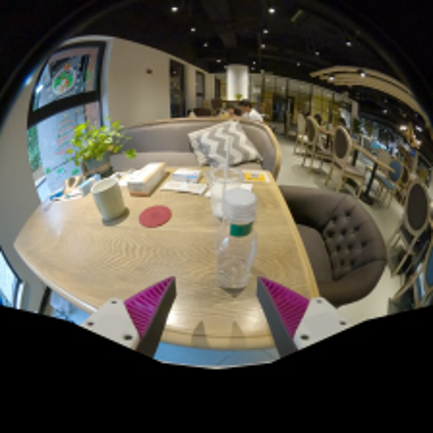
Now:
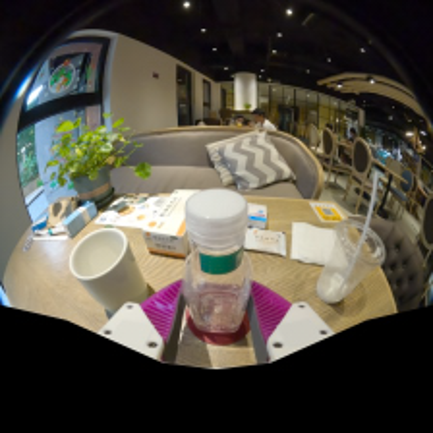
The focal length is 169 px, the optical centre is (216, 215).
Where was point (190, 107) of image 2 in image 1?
[183, 97]
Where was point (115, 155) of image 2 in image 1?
[113, 145]
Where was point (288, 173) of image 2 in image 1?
[255, 154]
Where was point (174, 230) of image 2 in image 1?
[141, 180]
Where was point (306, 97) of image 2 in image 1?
[299, 88]
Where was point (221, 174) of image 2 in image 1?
[198, 157]
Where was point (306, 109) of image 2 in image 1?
[300, 99]
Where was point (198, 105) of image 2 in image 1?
[190, 96]
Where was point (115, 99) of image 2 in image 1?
[112, 96]
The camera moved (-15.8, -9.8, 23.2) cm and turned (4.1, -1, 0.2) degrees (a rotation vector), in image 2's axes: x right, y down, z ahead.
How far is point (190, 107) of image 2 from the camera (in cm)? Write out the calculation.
In image 1: (183, 97)
Lens distortion: too large to triangulate
Depth by eye: about 370.2 cm
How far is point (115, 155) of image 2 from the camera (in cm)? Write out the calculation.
In image 1: (113, 145)
Lens distortion: too large to triangulate
Depth by eye: about 41.5 cm
